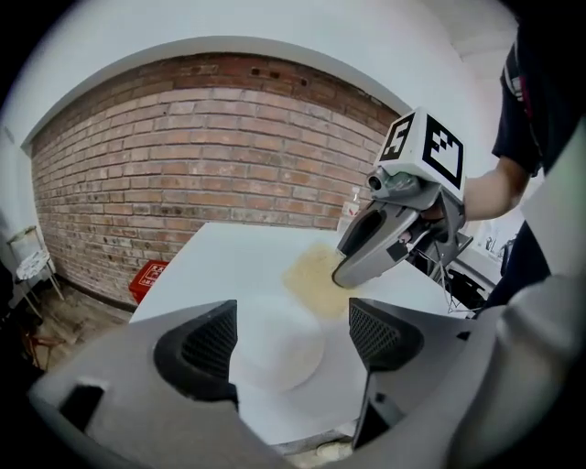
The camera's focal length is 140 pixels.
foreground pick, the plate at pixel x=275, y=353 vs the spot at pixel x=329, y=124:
plate at pixel x=275, y=353
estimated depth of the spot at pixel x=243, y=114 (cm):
40.6
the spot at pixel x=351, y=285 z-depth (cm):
13.3
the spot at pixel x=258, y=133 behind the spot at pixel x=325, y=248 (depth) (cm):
29.9
